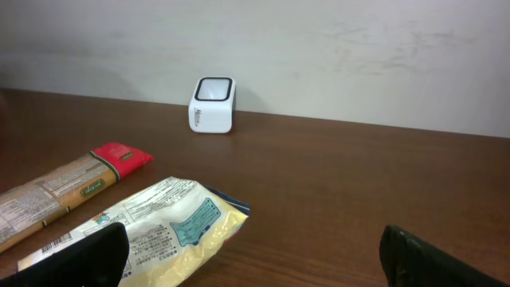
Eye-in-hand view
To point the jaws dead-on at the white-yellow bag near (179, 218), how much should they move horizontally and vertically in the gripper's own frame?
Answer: left by 3.3 in, then down by 5.1 in
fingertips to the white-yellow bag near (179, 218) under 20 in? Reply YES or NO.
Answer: YES
